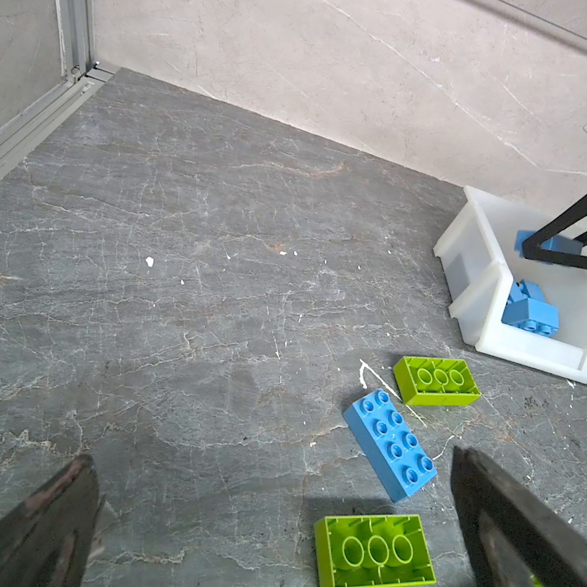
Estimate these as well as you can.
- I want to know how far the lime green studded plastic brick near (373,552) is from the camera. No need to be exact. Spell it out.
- Eight inches
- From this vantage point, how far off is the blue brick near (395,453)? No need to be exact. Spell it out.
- Ten inches
